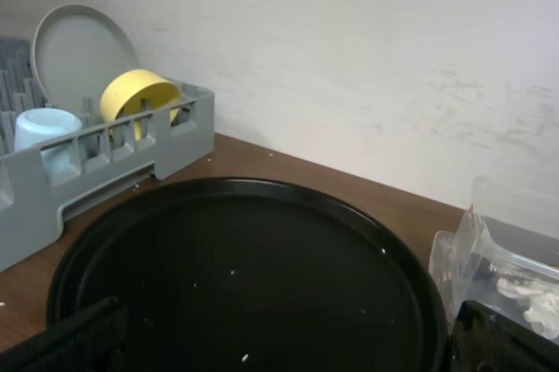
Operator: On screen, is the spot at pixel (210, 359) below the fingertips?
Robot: Yes.
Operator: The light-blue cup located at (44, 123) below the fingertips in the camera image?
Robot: No.
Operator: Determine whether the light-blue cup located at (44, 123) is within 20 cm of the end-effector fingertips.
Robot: No
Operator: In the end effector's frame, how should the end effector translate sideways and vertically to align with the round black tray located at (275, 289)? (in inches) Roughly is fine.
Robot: Left by 1 in / down by 6 in.
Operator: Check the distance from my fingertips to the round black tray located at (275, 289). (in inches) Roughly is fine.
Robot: 10 in.
